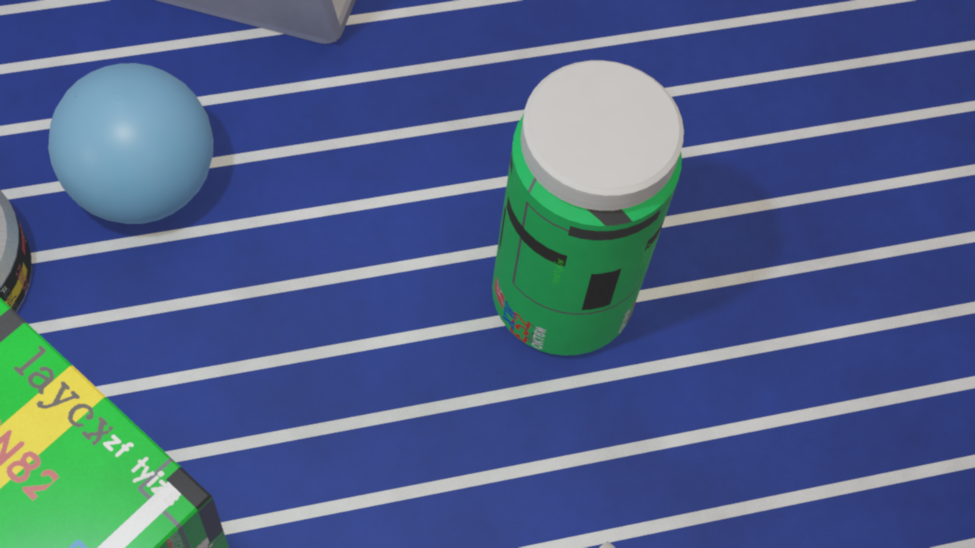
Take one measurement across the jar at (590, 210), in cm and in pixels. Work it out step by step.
Actual span ≈ 6.3 cm
Opposite edges: (507, 182), (659, 233)
Span in the image = √((659 − 507)² + (233 − 182)²) = 160 px
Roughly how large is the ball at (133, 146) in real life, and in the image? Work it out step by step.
Actual span ≈ 7.0 cm
Opposite edges: (72, 85), (188, 201)
Span in the image = √((188 − 72)² + (201 − 85)²) = 164 px
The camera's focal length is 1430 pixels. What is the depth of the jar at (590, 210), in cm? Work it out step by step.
Distance from the camera = focal length × actual span ÷ span in the image = 1430 × 6.3 ÷ 160 = 56.3 cm
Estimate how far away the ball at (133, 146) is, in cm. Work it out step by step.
Distance from the camera = focal length × actual span ÷ span in the image = 1430 × 7.0 ÷ 164 = 61.0 cm
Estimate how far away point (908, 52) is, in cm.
74.0
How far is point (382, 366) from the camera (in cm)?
63.9
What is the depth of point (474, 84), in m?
0.714
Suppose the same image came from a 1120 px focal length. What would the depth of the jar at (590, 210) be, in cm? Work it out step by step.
Distance from the camera = focal length × actual span ÷ span in the image = 1120 × 6.3 ÷ 160 = 44.1 cm
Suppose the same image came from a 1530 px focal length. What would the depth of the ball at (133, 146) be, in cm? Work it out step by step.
Distance from the camera = focal length × actual span ÷ span in the image = 1530 × 7.0 ÷ 164 = 65.3 cm
